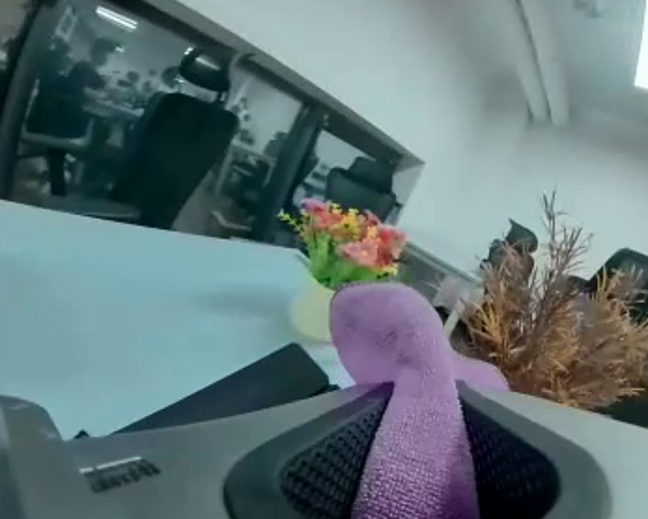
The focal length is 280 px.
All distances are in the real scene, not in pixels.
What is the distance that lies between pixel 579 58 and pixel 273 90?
2387 mm

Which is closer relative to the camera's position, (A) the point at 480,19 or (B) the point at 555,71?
(B) the point at 555,71

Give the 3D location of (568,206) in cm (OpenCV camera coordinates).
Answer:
(225.7, -50.0, 195.0)

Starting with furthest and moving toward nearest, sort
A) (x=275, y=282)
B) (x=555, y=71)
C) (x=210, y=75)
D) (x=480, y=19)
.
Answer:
(x=480, y=19) > (x=555, y=71) > (x=210, y=75) > (x=275, y=282)

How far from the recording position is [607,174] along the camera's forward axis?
1629 mm

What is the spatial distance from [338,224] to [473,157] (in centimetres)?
290.8

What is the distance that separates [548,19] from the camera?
1.035m

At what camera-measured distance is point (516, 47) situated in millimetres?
1461

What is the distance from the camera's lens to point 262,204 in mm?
2074

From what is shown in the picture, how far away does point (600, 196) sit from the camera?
1701mm

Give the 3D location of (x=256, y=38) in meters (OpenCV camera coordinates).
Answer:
(-0.446, -1.165, 1.352)

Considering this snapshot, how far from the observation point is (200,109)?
3.010 feet

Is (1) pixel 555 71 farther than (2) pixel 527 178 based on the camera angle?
No

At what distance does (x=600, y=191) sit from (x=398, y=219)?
77.64 inches

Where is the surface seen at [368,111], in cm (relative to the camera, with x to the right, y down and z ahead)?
(26.4, -104.5, 184.0)

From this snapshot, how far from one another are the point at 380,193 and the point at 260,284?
5.025 ft

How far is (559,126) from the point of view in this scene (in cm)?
196.6

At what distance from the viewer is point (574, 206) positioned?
75.03 inches

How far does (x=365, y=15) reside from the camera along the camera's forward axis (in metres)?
1.487

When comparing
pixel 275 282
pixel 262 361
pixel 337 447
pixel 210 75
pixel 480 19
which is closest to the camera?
pixel 337 447

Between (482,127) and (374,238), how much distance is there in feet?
9.943

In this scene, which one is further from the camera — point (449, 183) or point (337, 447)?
point (449, 183)

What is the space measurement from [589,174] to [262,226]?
2920mm
